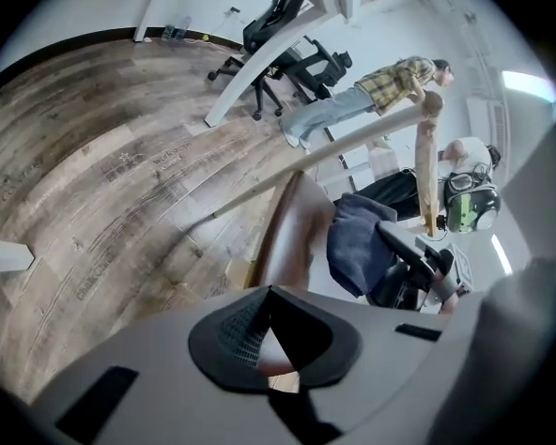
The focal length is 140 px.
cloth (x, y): 355,242
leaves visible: N.
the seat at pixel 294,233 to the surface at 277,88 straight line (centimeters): 199.1
